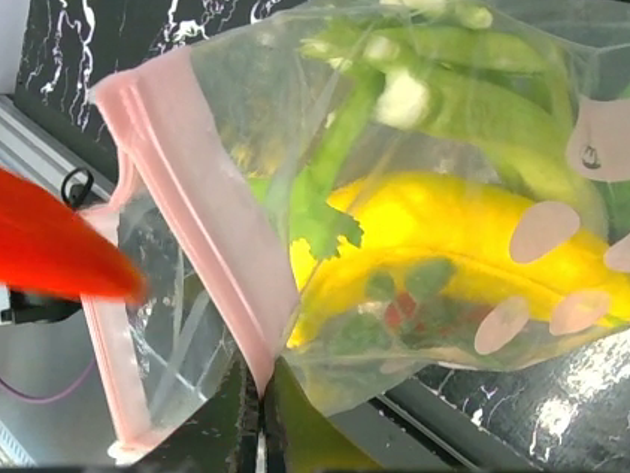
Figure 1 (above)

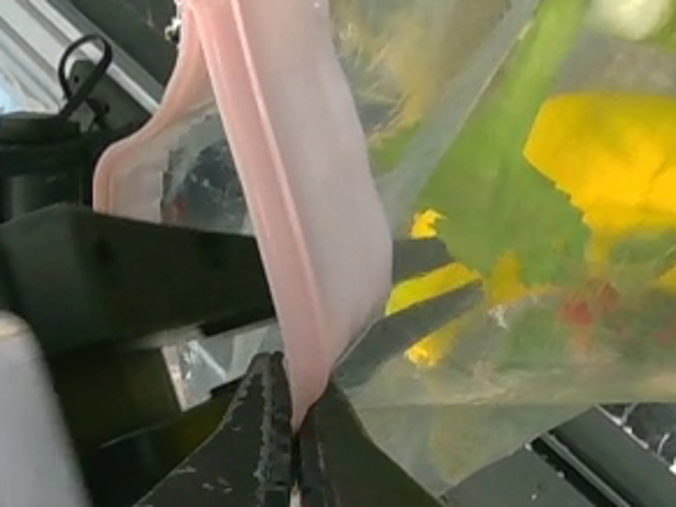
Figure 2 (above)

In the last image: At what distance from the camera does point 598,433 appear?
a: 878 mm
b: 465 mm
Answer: b
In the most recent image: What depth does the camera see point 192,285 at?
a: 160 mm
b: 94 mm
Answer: a
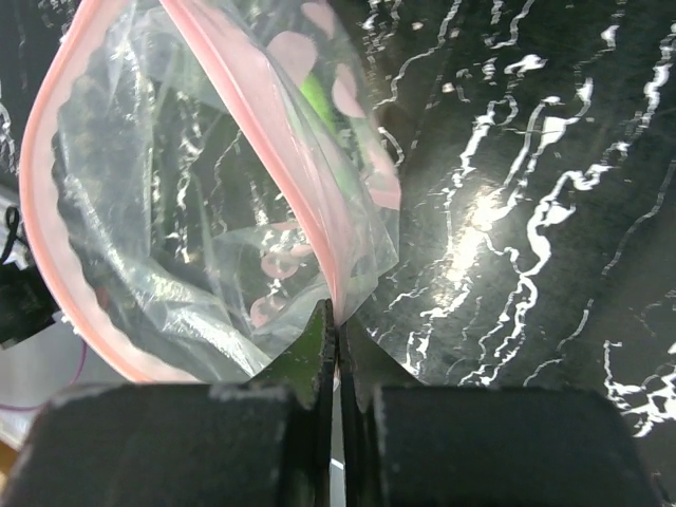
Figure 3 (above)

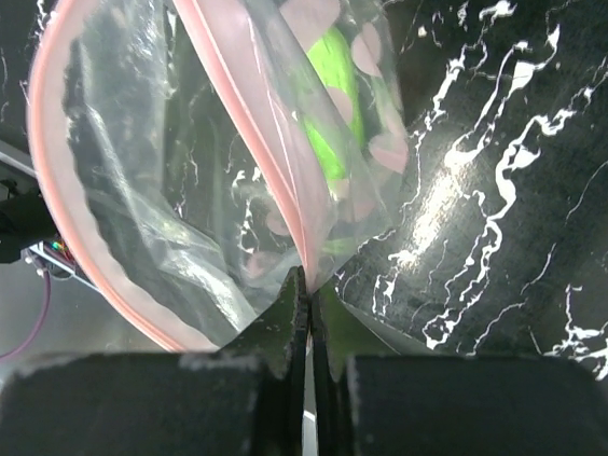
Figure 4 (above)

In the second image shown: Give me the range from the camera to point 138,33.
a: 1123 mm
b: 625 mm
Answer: b
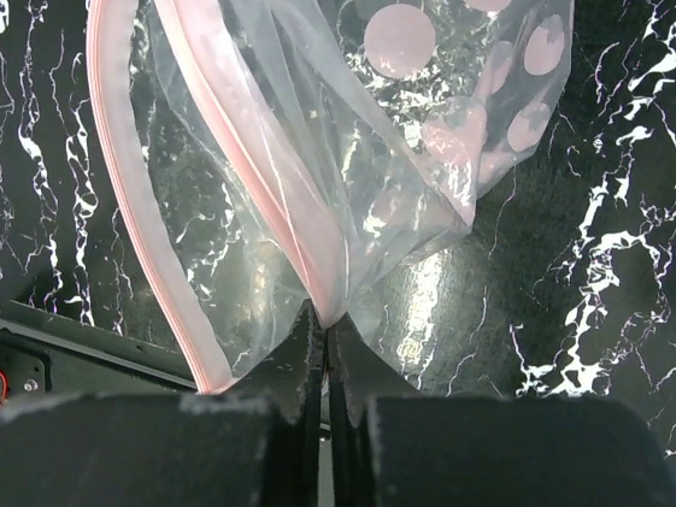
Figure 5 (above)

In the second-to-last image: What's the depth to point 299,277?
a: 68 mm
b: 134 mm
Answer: b
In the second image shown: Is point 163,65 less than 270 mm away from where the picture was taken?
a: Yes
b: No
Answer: b
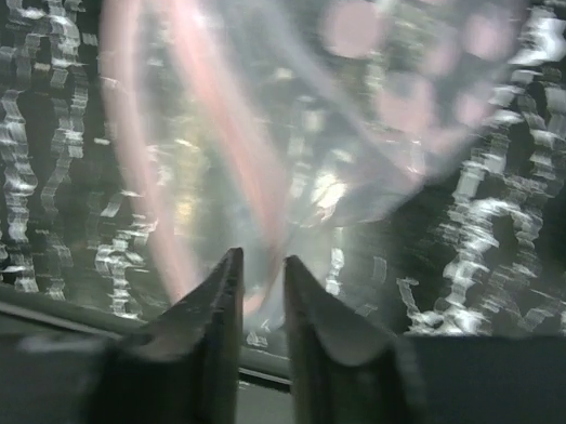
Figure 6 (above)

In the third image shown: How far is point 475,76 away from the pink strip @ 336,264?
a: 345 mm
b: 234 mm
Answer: b
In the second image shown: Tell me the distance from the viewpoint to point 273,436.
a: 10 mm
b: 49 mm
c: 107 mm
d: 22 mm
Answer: c
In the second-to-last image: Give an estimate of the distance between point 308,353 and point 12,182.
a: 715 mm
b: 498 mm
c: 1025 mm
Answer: b
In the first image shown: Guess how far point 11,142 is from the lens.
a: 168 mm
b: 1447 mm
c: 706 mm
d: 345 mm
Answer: c
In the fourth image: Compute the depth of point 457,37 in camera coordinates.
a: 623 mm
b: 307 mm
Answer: b
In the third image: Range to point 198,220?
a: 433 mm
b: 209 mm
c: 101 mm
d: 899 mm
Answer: a
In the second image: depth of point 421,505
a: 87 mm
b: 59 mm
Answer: a
